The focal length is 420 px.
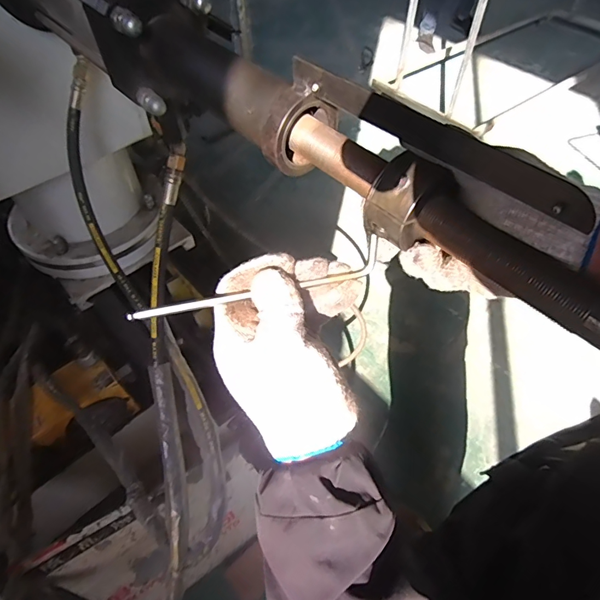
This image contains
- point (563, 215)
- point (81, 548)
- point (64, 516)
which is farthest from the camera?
point (64, 516)

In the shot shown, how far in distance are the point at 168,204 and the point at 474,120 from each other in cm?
239.1

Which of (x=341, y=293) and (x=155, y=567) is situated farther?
(x=155, y=567)

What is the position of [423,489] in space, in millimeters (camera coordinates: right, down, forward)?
(404, 617, 1360)

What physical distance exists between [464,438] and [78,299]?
1.26 m

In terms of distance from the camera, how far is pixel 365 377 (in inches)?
60.34

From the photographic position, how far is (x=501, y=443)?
140.4 cm

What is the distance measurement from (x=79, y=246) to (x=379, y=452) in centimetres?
112.0

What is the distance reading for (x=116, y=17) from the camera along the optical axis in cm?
40.0

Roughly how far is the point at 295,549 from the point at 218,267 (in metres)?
1.00

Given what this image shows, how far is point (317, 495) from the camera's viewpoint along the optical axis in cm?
25.5

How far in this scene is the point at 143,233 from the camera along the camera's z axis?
3.452 feet

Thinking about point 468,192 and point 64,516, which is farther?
point 64,516

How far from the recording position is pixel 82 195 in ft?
2.42

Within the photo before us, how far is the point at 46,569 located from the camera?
784 mm

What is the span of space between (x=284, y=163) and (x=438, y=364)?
130.1 cm

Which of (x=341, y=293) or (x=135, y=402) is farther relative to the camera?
(x=135, y=402)

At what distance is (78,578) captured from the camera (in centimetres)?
86.7

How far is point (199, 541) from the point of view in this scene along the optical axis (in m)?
0.60

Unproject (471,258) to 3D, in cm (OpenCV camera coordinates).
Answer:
(11.3, -2.7, 27.5)

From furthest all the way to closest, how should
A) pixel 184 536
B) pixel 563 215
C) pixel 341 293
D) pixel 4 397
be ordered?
pixel 4 397 > pixel 184 536 > pixel 341 293 > pixel 563 215

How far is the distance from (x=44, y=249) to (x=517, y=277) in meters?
1.06

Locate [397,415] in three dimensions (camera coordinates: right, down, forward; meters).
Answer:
(0.345, 0.409, 1.473)
